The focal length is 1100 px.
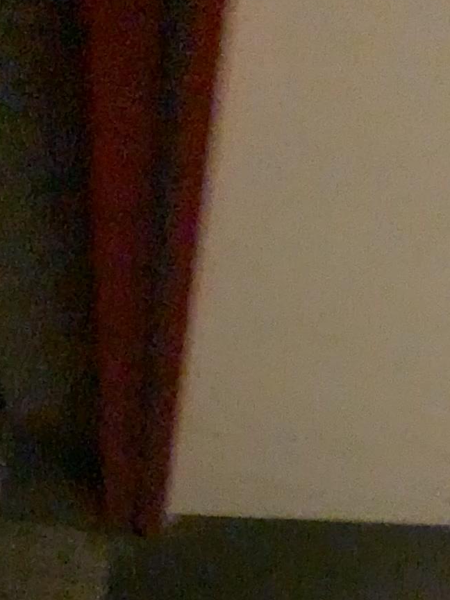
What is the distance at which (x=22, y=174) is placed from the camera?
2.19ft

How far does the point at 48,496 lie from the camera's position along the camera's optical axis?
1124 mm

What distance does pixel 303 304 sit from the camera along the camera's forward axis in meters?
0.70

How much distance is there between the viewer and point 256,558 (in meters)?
1.11

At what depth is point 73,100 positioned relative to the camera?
0.63m

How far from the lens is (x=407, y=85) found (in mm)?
512

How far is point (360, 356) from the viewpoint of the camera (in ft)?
2.53

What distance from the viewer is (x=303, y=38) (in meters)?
0.48

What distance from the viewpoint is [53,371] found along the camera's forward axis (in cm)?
87

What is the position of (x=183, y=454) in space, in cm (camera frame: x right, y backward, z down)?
(-4, -98, 14)
